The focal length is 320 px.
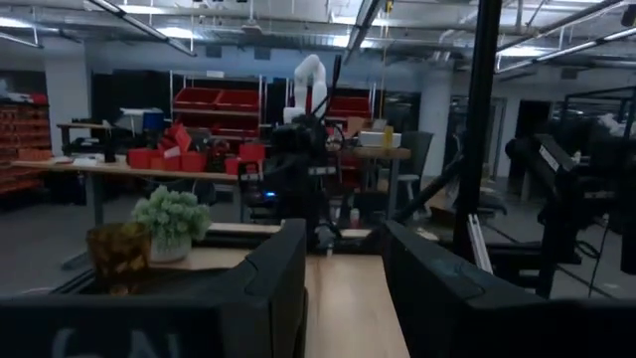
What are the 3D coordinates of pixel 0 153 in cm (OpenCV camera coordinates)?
(-370.9, -33.2, 369.8)

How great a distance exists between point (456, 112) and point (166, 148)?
168.30 inches

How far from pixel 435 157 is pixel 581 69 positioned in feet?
7.759

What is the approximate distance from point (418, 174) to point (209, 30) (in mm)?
4062

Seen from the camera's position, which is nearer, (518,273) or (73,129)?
(518,273)

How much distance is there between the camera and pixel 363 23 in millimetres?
4119

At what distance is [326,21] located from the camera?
14.750 feet

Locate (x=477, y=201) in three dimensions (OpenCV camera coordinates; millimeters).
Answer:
(349, 42, 712)

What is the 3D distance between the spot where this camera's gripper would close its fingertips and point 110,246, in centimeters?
49.2

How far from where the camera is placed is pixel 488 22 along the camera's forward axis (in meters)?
0.639

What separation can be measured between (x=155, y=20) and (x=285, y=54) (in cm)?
194.8

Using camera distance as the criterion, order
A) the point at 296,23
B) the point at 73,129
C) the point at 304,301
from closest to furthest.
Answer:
the point at 304,301 < the point at 73,129 < the point at 296,23

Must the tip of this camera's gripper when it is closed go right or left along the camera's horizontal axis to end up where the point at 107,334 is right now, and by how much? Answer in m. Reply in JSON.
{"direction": "left", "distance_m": 0.033}

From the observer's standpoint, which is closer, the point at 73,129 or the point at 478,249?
the point at 478,249

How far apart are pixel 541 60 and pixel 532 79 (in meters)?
0.275

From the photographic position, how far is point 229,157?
2.370m

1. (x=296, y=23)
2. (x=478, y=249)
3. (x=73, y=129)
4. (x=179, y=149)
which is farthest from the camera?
(x=296, y=23)

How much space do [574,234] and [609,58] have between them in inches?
219.92

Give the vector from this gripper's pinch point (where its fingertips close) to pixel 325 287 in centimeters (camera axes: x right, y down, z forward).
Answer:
(-0.1, 17.0, 46.8)

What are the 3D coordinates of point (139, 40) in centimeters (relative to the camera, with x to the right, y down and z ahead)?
(-278.9, -219.0, 491.8)

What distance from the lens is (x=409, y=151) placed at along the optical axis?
7.096 ft

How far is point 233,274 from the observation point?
2.65 inches

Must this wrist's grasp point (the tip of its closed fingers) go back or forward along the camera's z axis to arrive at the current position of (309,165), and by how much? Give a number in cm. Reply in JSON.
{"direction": "forward", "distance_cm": 42.6}

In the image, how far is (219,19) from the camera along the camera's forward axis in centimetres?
470.7

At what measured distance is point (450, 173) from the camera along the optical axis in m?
0.702

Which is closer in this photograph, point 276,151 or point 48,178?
point 276,151

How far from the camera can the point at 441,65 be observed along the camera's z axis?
4989 mm
